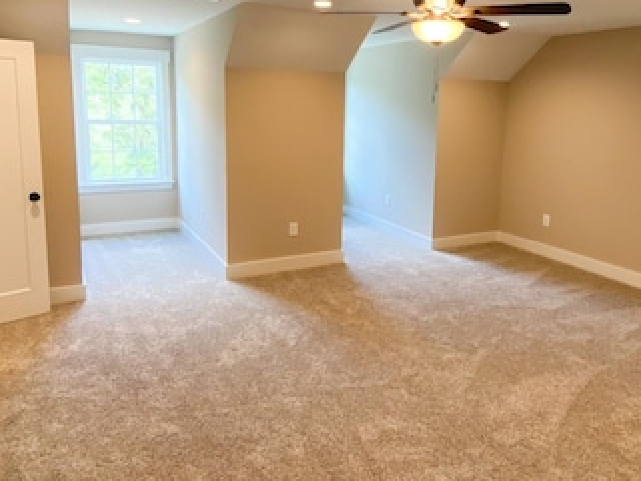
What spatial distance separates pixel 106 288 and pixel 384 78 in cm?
390

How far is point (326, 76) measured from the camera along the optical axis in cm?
491

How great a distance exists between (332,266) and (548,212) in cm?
242

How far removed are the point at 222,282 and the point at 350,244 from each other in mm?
1796

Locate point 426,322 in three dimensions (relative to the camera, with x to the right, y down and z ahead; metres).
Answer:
(0.81, 0.59, 4.07)

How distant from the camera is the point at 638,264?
481cm

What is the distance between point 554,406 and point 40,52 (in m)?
4.12

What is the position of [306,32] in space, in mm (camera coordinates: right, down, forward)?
(-109, -1796, 4360)

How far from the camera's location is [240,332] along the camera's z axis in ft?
12.8

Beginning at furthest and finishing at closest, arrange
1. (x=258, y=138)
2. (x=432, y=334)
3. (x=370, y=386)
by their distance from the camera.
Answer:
(x=258, y=138), (x=432, y=334), (x=370, y=386)

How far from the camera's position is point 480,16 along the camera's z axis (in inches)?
114

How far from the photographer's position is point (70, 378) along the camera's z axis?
130 inches

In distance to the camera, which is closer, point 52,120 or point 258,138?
point 52,120

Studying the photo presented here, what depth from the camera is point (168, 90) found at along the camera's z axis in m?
6.39

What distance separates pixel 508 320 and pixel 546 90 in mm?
2737

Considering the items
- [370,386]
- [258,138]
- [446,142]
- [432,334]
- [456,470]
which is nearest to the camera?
[456,470]

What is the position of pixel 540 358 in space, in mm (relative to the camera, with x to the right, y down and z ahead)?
(1451, 745, 3523)

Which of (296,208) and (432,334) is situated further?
(296,208)

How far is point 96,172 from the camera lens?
636cm

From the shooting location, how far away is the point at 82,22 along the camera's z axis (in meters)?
5.33

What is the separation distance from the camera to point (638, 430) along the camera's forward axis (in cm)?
279

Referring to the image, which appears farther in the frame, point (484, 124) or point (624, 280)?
point (484, 124)

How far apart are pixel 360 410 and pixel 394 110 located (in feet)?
13.7
